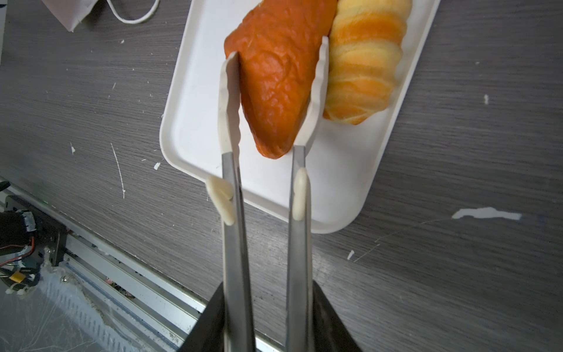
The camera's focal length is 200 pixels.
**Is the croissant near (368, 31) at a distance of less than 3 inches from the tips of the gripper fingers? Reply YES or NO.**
NO

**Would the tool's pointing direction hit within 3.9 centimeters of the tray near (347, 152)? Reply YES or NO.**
NO

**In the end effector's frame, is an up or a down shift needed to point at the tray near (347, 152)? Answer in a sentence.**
For pointing at the tray near (347, 152), the required vertical shift in gripper coordinates is up.

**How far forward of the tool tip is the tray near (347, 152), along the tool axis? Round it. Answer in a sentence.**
Along where the gripper points, the separation between its tips and the tray near (347, 152) is 9 centimeters.

